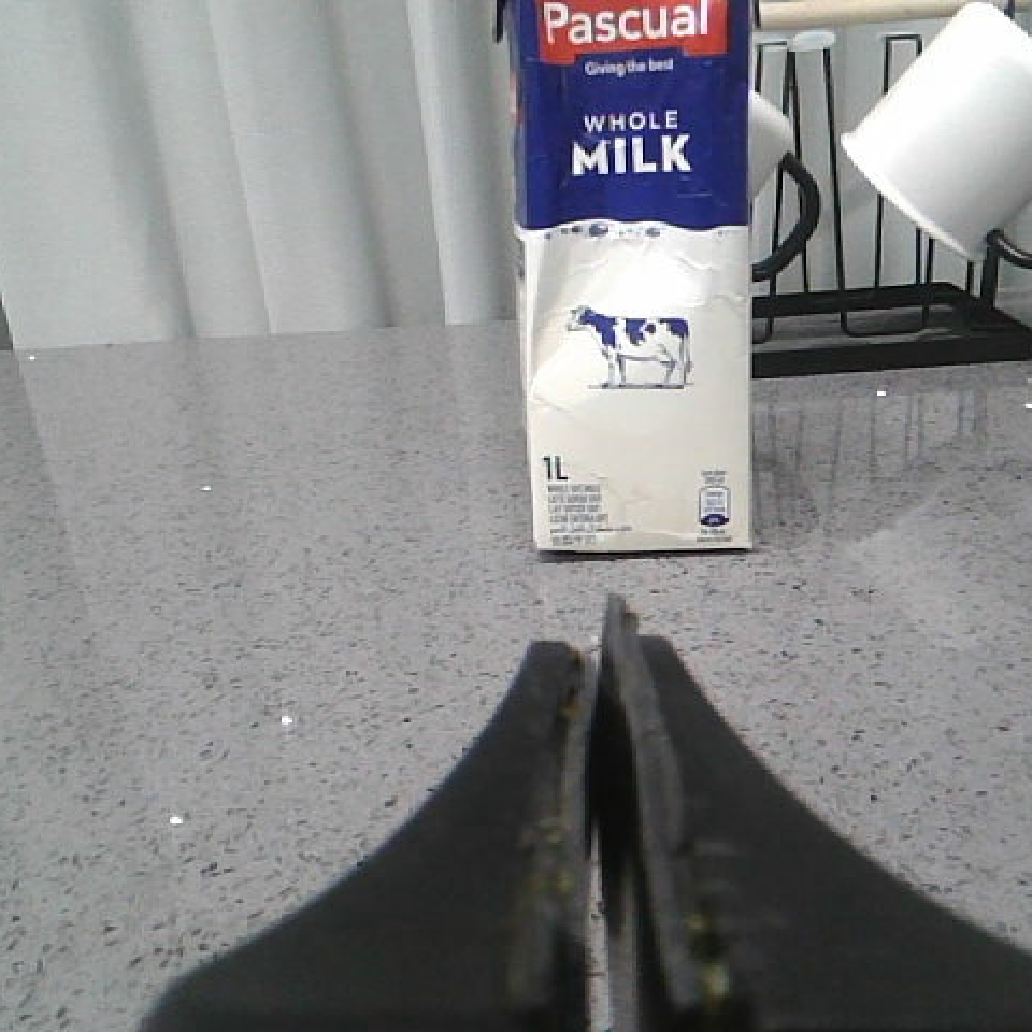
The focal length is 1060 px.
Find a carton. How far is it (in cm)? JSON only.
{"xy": [631, 87], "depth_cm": 30.8}
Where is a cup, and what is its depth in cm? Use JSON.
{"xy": [985, 119], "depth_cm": 48.1}
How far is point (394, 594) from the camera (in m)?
0.353
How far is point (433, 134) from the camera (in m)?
0.668
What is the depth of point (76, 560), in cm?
39.4
